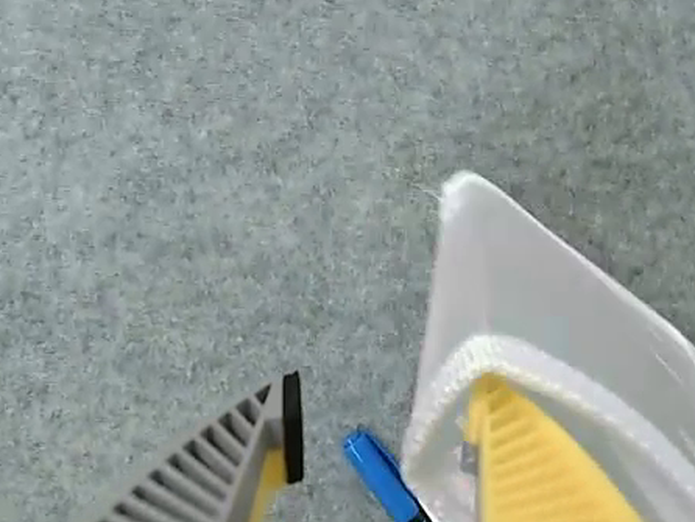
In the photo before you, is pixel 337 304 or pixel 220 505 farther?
pixel 337 304

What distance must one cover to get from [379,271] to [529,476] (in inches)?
7.97

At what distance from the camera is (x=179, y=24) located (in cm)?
30.5

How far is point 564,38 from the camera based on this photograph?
32.5cm

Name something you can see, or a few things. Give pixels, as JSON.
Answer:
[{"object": "pouch", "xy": [577, 337]}]

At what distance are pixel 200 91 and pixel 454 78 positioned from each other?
0.111 metres

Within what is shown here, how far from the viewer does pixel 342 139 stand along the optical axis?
0.306m

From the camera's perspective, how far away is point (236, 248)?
293mm

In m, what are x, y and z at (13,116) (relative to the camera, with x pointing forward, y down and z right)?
(0.291, -0.060, -0.138)

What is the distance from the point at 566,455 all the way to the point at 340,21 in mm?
252

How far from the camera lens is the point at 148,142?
29.6 centimetres

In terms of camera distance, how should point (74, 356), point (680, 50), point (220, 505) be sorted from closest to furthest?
point (220, 505) → point (74, 356) → point (680, 50)

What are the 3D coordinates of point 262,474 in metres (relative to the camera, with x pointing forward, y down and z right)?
(0.107, 0.033, -0.013)

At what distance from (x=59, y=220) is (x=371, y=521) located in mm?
176

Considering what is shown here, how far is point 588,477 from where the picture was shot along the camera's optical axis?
98mm

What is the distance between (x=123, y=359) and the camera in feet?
0.924

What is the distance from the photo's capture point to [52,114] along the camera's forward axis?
0.961ft
